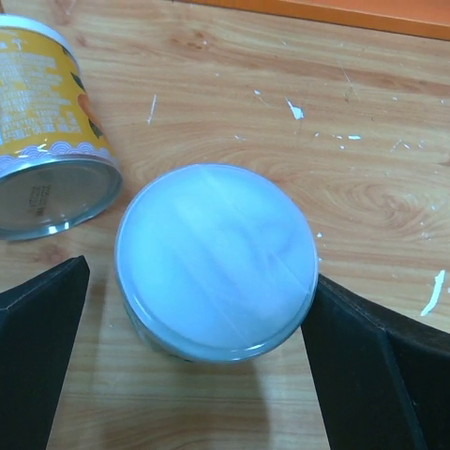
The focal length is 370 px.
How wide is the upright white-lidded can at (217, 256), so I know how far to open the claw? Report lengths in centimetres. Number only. 7
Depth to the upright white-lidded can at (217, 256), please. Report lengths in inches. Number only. 5
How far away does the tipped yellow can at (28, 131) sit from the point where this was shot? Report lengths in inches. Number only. 5
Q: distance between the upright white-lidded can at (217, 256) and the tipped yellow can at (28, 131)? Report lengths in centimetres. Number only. 8
